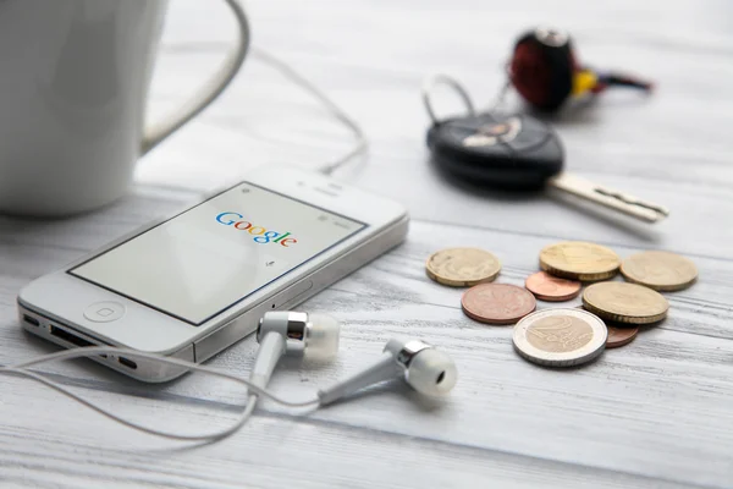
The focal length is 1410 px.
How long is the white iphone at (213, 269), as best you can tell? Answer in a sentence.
The real-world length of the white iphone at (213, 269) comes to approximately 0.109 m.
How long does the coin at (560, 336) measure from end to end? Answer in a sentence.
In the real world, the longest dimension of the coin at (560, 336) is about 0.026 m.
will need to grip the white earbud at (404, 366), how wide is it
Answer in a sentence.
The physical width of the white earbud at (404, 366) comes out to 0.014 m.
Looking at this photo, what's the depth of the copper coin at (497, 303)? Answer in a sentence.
In this image, the depth of the copper coin at (497, 303) is roughly 0.407 m.
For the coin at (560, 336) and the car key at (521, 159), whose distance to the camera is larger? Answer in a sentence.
Of the two, the coin at (560, 336) and the car key at (521, 159), the farther is the car key.
